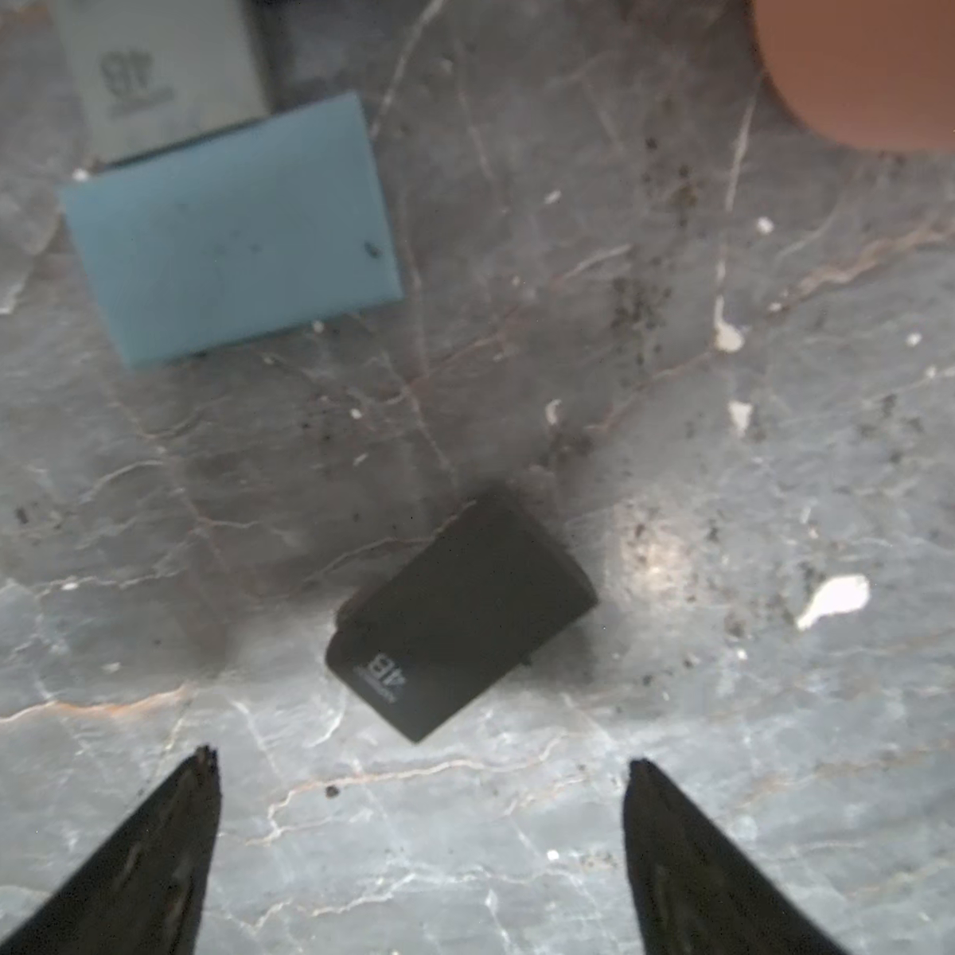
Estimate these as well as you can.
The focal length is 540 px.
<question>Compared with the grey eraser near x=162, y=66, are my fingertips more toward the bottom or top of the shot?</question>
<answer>bottom</answer>
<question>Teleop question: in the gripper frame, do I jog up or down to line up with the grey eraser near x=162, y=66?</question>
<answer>up</answer>
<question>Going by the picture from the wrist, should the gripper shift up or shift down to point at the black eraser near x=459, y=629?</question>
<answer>up</answer>
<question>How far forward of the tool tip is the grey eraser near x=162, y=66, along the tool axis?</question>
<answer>about 25mm</answer>
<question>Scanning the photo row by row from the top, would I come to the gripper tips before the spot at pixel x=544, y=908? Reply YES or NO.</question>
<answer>YES</answer>
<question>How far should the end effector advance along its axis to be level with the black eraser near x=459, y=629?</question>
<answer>about 13mm</answer>
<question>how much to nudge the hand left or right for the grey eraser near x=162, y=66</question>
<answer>left: 36mm</answer>
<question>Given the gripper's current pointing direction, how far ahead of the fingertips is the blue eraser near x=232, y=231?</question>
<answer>about 22mm</answer>
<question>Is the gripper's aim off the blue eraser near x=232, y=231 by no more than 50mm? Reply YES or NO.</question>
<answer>NO</answer>
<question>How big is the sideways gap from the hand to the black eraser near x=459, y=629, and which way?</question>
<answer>right: 5mm</answer>
